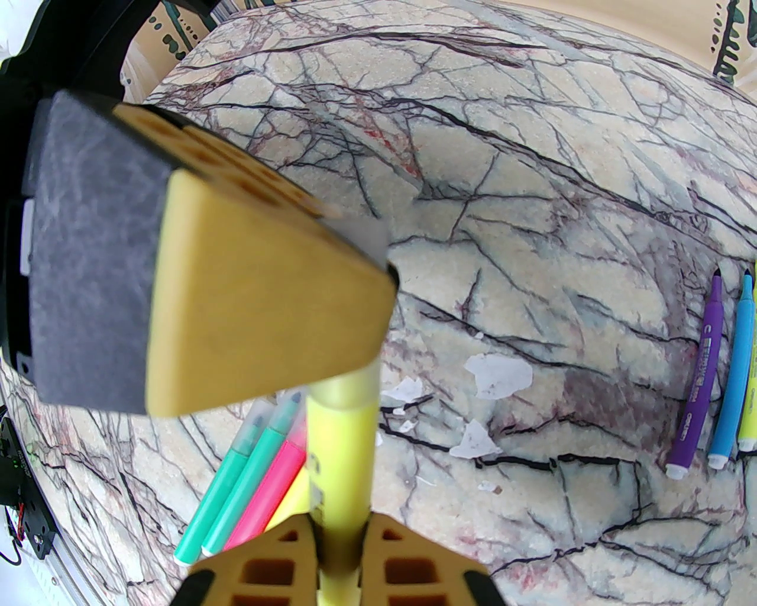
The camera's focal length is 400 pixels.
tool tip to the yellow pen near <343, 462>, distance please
0.022 metres.
